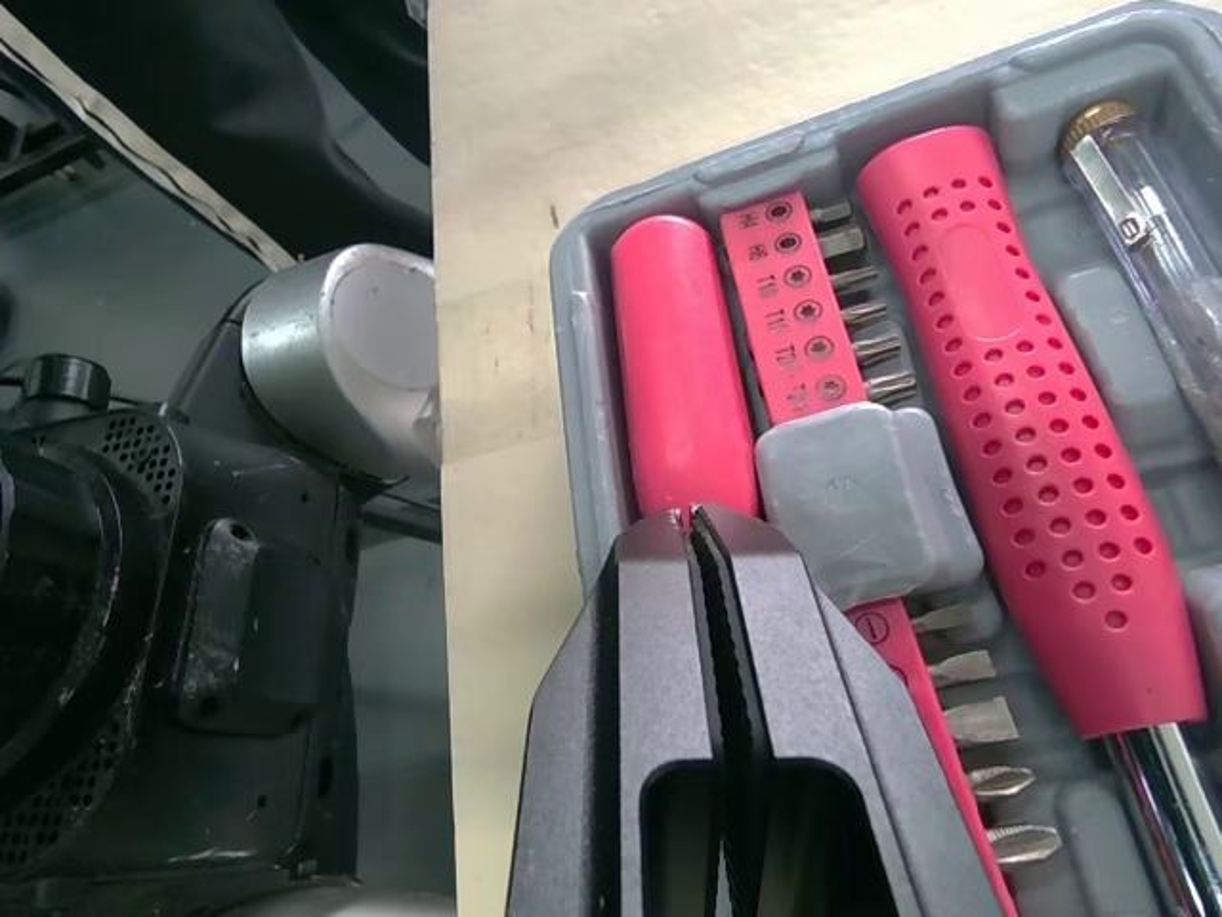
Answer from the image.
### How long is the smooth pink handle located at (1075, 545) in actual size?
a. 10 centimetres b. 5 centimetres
a. 10 centimetres

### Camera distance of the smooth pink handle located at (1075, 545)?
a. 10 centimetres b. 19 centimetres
a. 10 centimetres

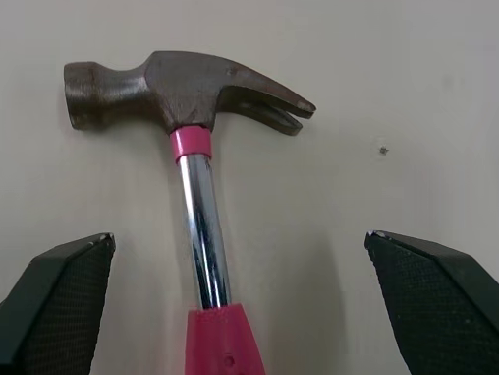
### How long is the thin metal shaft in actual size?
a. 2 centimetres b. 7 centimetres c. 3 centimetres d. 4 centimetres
d. 4 centimetres

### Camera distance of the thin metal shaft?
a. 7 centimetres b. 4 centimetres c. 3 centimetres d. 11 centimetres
d. 11 centimetres

